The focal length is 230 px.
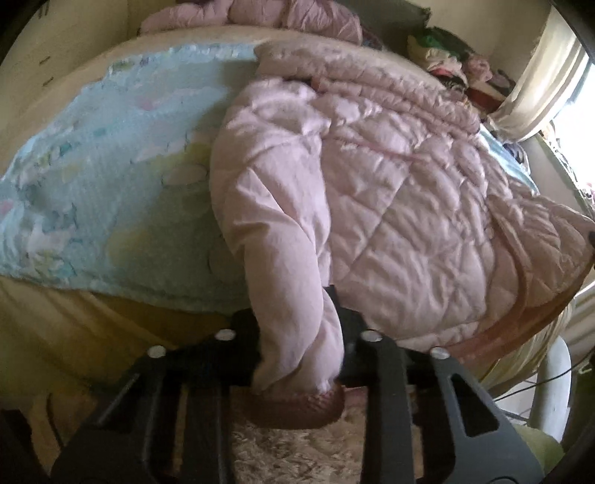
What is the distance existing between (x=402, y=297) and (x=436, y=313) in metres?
0.04

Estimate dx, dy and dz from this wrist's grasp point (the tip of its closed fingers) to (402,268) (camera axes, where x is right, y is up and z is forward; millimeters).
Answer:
(66, 15, 1)

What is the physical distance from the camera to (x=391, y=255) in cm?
13.4

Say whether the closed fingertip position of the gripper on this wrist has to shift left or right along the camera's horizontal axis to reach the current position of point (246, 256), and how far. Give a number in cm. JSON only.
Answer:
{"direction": "left", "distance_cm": 2.0}

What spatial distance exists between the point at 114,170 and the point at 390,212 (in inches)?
9.26

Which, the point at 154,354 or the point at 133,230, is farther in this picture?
the point at 133,230

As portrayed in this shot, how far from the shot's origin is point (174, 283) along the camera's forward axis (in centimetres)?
12.5

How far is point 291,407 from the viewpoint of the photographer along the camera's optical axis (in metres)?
0.06

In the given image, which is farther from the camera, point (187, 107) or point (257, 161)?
point (187, 107)

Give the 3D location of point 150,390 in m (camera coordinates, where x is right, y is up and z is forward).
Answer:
(-0.043, -0.046, 0.046)

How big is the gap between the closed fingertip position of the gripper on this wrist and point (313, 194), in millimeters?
61

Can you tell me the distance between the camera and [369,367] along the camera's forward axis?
0.213ft

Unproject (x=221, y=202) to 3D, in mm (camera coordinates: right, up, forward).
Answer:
(-42, 19, 122)

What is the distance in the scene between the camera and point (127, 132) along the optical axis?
0.603 ft

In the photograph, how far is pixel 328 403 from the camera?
0.204 ft

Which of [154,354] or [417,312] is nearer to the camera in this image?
[154,354]

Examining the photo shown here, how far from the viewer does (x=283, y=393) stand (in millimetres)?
63

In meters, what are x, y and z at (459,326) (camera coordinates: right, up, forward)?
(0.129, -0.071, 0.137)

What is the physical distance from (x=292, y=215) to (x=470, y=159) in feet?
1.12

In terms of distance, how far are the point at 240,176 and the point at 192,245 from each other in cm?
5.8

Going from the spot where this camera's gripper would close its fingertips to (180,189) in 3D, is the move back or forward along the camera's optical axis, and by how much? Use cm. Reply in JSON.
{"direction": "forward", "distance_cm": 2.7}

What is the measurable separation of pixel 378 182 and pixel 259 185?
9.3 cm

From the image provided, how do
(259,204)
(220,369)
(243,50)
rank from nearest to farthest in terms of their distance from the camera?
(220,369) < (259,204) < (243,50)

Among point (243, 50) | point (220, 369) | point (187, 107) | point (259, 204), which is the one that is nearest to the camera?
point (220, 369)

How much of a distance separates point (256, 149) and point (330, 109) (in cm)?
12.9

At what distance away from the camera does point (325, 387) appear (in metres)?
0.06

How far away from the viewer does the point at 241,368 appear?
6.5 centimetres
